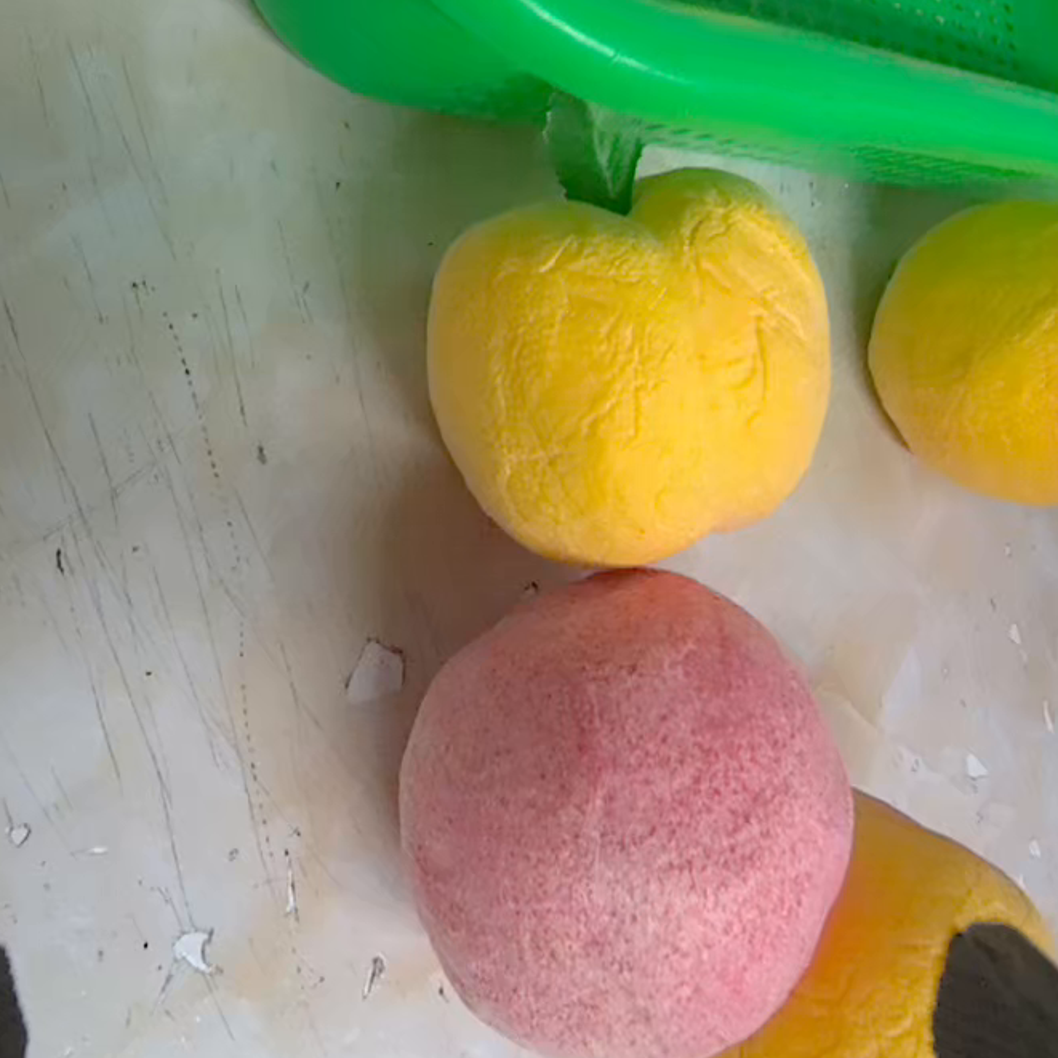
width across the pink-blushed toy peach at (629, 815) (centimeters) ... 7
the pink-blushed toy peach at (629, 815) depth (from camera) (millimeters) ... 162
